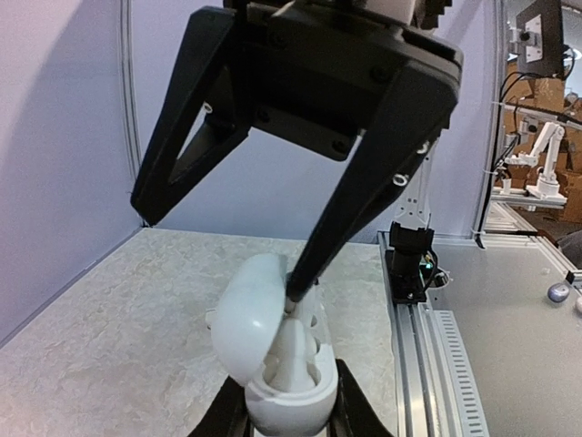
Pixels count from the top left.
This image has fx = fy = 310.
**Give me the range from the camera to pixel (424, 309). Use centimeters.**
53.3 centimeters.

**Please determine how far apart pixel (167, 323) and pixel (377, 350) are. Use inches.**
14.6 inches.

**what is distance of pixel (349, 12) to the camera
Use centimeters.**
9.4 centimeters.

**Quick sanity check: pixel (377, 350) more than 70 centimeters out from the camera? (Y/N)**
N.

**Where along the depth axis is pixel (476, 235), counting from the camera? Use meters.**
0.770 meters.

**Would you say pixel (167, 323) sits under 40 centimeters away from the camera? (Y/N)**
N.

